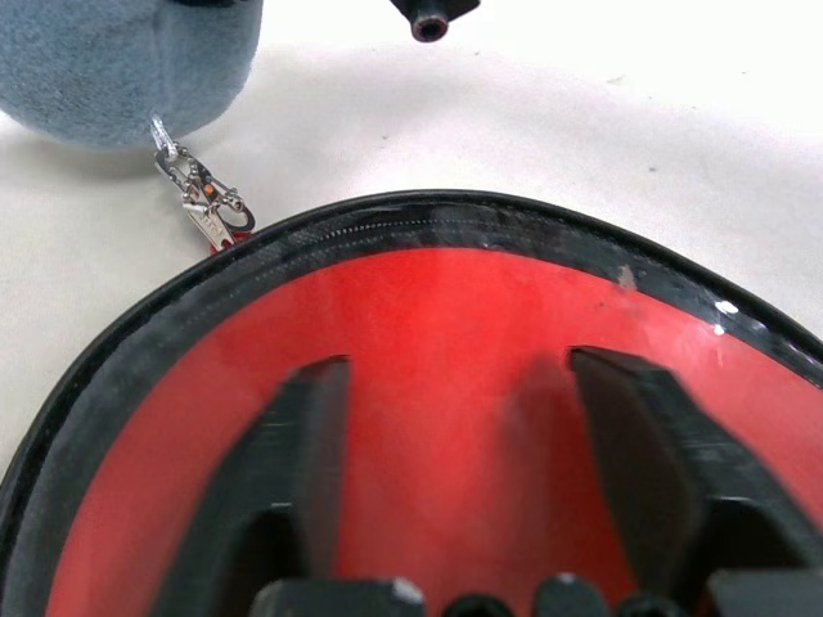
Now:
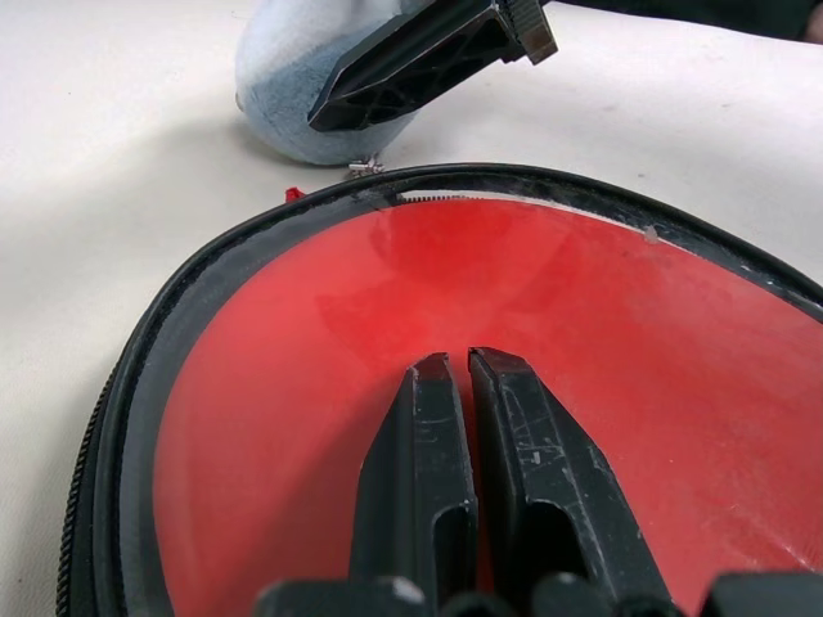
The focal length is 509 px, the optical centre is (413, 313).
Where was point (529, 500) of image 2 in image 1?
on the gripper
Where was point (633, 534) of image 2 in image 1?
on the gripper
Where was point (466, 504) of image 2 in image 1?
on the gripper
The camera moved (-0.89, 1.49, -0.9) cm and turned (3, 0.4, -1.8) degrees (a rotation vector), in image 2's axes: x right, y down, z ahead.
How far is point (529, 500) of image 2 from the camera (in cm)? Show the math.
Match in image 1: it moves with the camera, so can't triangulate
Depth ~ 6.1 cm
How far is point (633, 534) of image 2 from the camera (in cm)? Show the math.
Match in image 1: it moves with the camera, so can't triangulate
Depth ~ 5.8 cm
